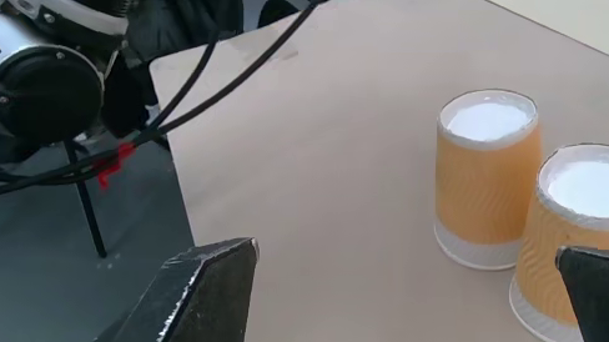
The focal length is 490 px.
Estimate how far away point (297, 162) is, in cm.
40.5
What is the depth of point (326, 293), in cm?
29.8
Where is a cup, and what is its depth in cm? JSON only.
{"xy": [491, 135], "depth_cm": 24.9}
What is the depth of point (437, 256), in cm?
30.9
